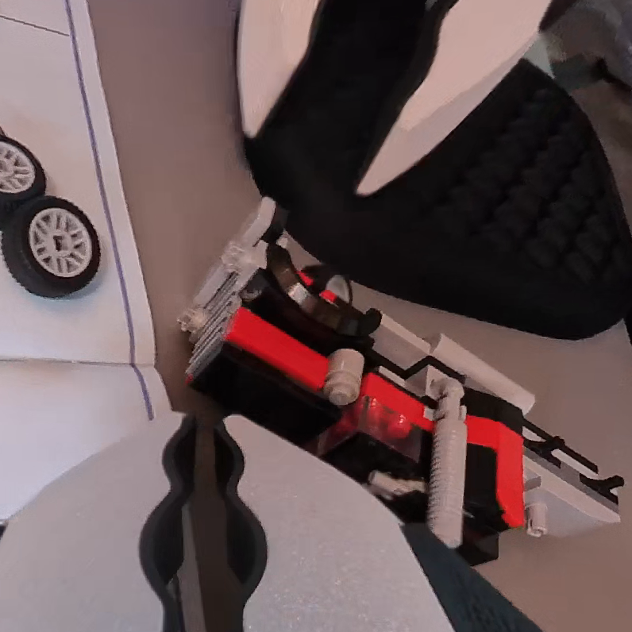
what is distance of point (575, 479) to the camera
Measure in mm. 185 mm.
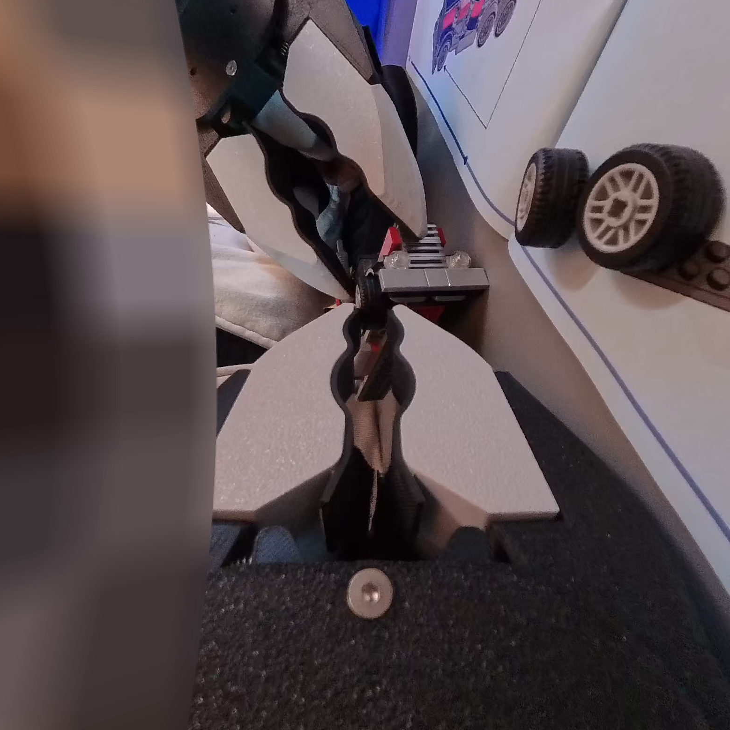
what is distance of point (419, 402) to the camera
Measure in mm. 87 mm.
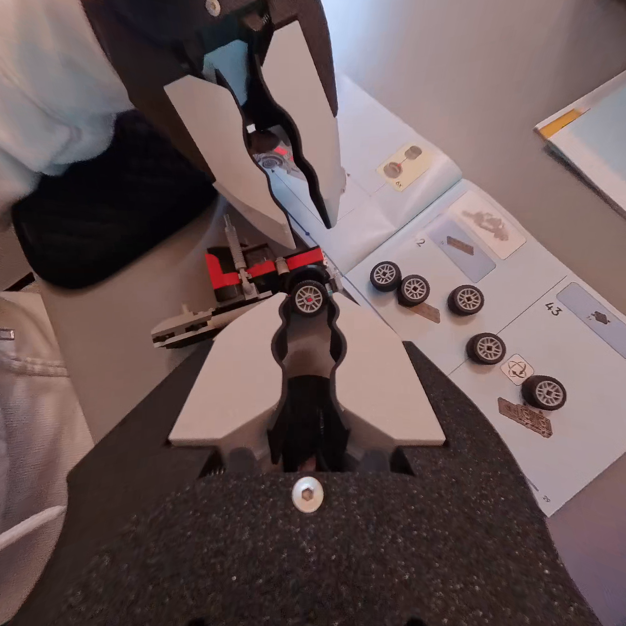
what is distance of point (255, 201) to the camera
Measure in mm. 140 mm.
